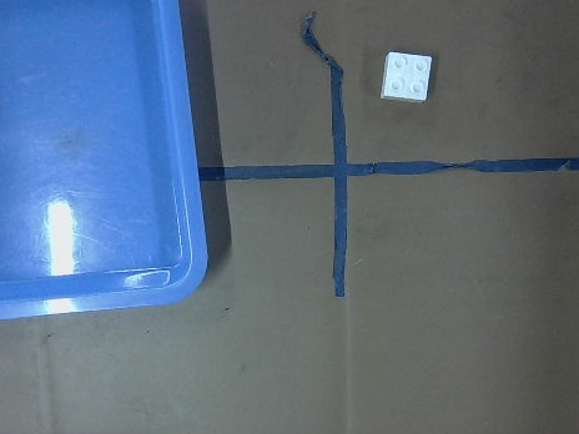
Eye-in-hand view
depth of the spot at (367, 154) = 458 mm
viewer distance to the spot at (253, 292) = 471 mm
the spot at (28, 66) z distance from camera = 458 mm
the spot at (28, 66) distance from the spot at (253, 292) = 245 mm
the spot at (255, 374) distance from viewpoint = 478 mm
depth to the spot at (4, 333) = 480 mm
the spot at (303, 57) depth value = 452 mm
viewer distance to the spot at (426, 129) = 455 mm
